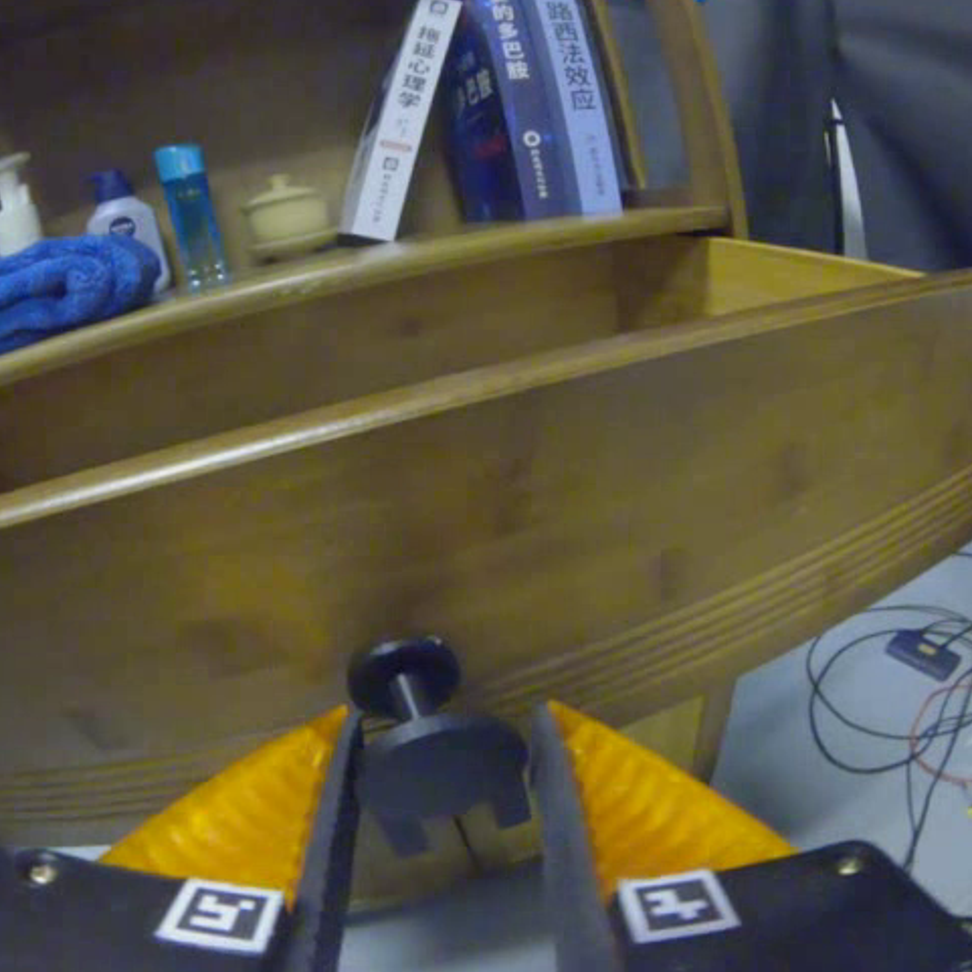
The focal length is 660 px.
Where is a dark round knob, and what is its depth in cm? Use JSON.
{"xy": [403, 677], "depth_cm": 13.8}
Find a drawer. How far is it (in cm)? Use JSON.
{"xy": [591, 455], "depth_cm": 13.4}
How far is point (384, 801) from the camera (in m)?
0.119
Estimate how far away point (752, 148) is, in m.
0.775
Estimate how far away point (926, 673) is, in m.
0.558
